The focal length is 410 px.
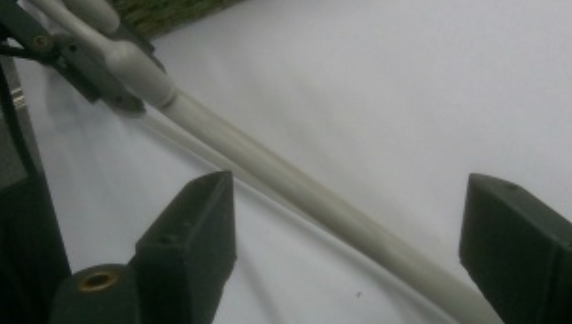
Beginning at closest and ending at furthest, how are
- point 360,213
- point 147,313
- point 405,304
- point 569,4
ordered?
point 147,313
point 405,304
point 360,213
point 569,4

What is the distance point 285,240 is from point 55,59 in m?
0.15

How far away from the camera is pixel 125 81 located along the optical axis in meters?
0.18

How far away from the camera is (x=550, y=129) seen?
0.860 feet

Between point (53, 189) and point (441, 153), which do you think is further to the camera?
point (53, 189)

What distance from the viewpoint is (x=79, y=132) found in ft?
1.01

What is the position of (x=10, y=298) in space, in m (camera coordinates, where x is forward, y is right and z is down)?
(0.307, -0.201, 0.100)

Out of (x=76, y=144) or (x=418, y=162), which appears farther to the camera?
(x=76, y=144)

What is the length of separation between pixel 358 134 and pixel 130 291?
0.23m

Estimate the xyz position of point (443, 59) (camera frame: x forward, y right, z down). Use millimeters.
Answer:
(308, 121, -79)

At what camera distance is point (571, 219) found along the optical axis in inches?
8.94

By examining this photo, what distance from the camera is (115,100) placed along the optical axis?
18.7 centimetres

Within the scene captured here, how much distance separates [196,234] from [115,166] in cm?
23.5

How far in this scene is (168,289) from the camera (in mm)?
70

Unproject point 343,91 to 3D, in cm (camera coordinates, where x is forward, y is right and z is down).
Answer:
(30.1, 4.3, -5.2)

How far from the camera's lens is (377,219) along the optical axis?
0.24 meters

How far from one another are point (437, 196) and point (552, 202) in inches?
2.67

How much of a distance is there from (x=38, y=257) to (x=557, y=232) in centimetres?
37.2

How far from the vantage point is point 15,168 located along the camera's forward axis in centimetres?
114.3

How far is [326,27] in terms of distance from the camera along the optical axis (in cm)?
34.3

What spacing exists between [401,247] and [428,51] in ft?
0.54

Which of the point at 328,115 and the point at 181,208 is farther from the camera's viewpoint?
the point at 328,115

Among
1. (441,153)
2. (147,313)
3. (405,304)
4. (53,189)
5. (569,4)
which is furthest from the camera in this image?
(569,4)
